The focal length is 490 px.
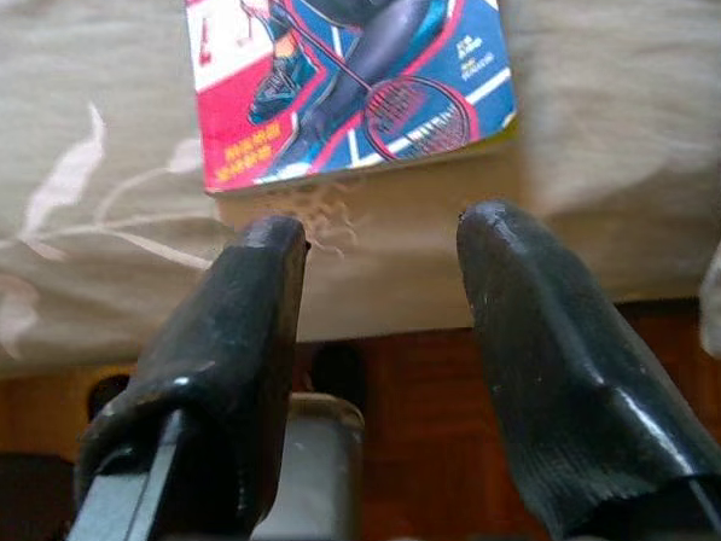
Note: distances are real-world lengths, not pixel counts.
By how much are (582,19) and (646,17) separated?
3.0 cm

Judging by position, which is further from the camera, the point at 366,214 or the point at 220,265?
the point at 366,214

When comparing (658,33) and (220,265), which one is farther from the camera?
(658,33)

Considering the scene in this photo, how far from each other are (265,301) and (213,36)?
0.209m

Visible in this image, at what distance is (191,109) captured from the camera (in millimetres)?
229

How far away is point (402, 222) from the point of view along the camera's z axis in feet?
0.740

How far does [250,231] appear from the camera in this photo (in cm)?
8.5

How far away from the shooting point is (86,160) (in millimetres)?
232

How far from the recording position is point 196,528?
0.063m

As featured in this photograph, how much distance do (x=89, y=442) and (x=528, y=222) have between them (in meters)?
0.073

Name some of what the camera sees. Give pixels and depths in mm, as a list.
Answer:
- bedsheet (117, 124): 232 mm

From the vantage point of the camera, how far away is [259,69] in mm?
226

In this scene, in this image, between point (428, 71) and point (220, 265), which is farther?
point (428, 71)

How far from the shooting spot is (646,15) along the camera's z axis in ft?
0.735

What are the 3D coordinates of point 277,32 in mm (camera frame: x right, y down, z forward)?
(-40, -114, 226)

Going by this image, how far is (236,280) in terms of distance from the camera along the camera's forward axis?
0.067 m

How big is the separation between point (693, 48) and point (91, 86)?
28.9 centimetres

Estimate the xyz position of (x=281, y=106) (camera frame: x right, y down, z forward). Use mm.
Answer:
(-37, -77, 224)
